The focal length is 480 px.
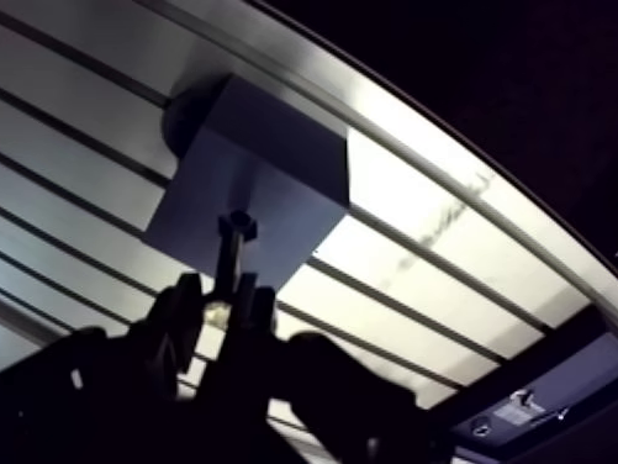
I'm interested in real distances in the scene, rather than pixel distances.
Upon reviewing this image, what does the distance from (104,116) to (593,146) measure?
1389 mm

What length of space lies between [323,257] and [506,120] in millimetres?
1089

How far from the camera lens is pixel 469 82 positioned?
1146 mm

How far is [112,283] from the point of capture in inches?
13.67

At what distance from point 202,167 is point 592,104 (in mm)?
1323

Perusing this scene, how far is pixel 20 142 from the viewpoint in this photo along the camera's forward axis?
0.893 feet

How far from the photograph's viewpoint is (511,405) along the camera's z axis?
410 mm

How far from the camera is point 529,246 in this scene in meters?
0.31

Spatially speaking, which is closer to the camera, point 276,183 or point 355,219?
point 276,183

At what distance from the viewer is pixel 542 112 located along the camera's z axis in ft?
3.87

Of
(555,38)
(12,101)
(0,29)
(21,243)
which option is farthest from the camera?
(555,38)

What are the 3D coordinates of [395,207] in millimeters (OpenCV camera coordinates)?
(53, -15, 290)

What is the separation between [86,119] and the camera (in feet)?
0.86

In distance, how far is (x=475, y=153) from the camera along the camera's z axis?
267mm

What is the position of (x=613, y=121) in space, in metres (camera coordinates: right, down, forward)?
(0.903, -0.333, 1.165)

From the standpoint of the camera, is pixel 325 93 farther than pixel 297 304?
No

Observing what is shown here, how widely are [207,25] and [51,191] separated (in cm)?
16.4

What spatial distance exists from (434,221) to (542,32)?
1.05 metres

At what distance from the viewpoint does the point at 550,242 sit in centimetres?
29.7

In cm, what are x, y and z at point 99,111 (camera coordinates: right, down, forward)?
(-12.6, -7.3, 25.9)

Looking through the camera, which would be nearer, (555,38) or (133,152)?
(133,152)

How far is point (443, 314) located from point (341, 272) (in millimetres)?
87

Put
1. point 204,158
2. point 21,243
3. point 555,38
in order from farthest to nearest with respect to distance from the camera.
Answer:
point 555,38, point 21,243, point 204,158
